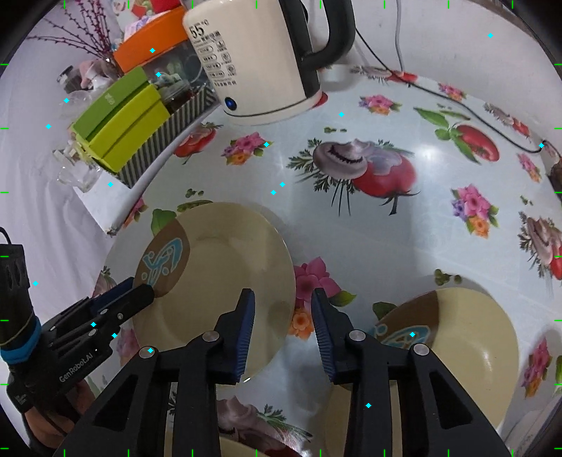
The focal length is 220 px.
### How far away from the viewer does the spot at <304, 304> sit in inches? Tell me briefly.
Looks like 5.6 inches.

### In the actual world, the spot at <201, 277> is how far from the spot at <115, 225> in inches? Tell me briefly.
approx 8.6 inches

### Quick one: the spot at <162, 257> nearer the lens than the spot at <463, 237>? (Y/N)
N.

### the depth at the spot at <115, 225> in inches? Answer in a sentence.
I'd say 10.3 inches.

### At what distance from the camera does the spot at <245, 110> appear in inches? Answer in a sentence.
It's about 9.0 inches away.

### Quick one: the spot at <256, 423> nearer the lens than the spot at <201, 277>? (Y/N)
Y.

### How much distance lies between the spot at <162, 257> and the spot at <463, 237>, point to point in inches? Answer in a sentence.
That's roughly 10.2 inches.

